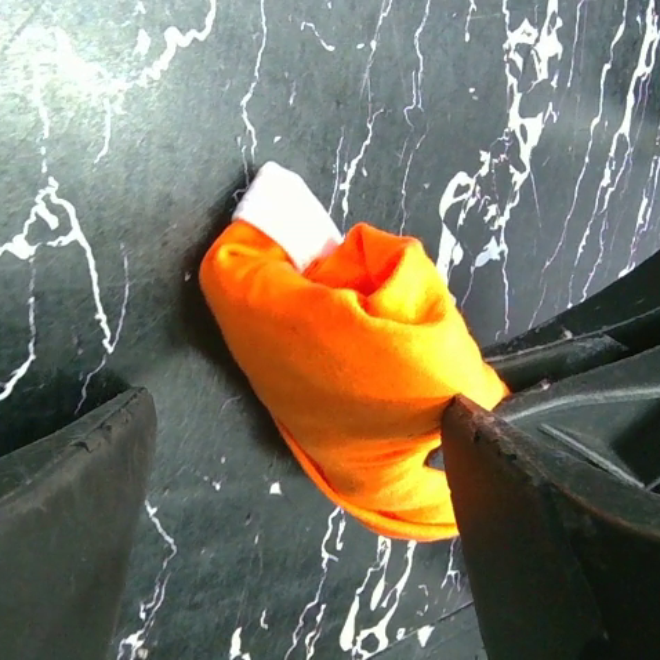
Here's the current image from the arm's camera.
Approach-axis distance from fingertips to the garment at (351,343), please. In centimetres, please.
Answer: 0.6
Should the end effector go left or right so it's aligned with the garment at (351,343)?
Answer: right
